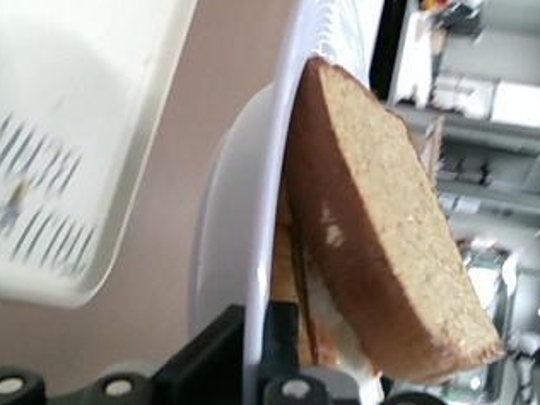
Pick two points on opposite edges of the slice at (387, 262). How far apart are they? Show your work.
Physical size ≈ 8.3 cm
Opposite edges: (303, 73), (440, 380)
Size in the image = sqrt((440 - 303)^2 + (380 - 73)^2) = 336 px
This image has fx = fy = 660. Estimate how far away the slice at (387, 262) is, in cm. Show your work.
Depth = focal length * physical size / size in the image = 660 * 8.3 / 336 = 16.3 cm
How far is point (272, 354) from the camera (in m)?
0.13
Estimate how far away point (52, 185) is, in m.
0.38
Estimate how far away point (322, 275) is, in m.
0.16
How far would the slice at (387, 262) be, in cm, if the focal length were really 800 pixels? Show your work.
Depth = focal length * physical size / size in the image = 800 * 8.3 / 336 = 19.8 cm
